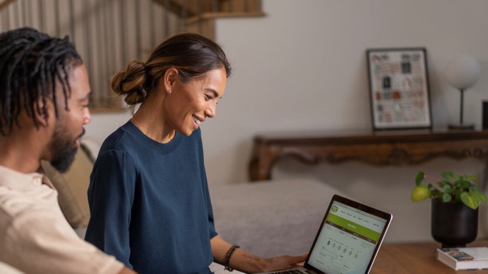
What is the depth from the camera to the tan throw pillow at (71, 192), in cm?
294.9
